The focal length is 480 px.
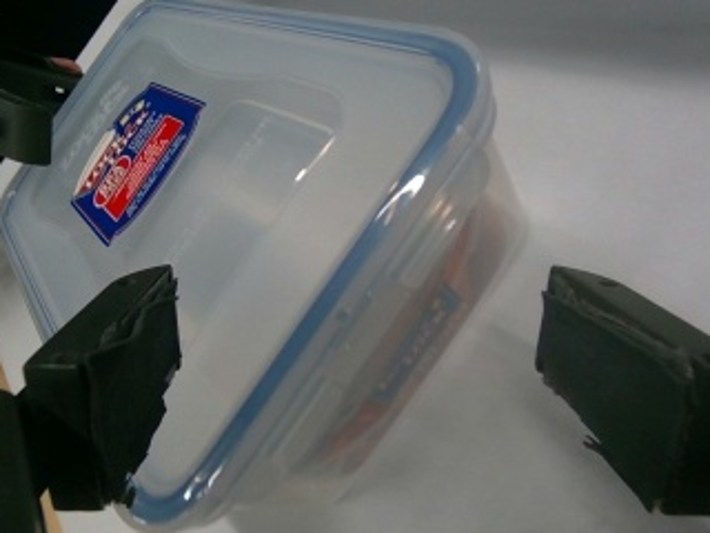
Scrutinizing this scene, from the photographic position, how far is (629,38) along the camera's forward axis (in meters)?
0.154

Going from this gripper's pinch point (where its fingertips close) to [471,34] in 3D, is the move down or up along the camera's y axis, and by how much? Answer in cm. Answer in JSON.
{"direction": "up", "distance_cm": 9.4}

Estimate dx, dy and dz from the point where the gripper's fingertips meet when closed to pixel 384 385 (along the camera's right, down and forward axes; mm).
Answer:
(9, 30, 37)

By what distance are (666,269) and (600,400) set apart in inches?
2.46

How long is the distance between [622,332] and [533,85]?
0.374 feet

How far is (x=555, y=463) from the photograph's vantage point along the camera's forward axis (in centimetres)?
12.2

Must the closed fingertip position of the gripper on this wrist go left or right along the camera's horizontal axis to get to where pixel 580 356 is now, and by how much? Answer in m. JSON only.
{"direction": "right", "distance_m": 0.038}

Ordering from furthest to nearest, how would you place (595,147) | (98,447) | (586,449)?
1. (595,147)
2. (586,449)
3. (98,447)

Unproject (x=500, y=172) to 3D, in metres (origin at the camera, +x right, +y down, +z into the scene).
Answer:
(0.046, -0.030, 0.158)

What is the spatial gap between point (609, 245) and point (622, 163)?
25 millimetres

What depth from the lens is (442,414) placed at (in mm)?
139

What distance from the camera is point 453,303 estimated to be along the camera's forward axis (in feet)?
0.488

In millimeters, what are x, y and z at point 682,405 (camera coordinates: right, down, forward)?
(42, 18, 66)

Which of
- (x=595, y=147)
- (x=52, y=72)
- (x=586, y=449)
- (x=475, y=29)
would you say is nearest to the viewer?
(x=586, y=449)

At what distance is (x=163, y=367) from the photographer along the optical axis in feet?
0.274

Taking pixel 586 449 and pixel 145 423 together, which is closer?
pixel 145 423

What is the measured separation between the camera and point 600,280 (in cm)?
8.9

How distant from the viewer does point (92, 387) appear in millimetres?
61

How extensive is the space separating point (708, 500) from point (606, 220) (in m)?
0.083

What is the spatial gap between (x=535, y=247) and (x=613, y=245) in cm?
1.9

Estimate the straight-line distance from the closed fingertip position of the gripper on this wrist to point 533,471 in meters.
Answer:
0.064

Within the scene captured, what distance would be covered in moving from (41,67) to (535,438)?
0.962 feet

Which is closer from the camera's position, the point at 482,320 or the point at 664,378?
the point at 664,378

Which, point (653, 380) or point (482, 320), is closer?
point (653, 380)

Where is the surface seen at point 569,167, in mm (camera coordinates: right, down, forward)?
(63, -29, 148)

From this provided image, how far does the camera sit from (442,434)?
137 millimetres

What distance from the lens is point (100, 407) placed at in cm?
6.3
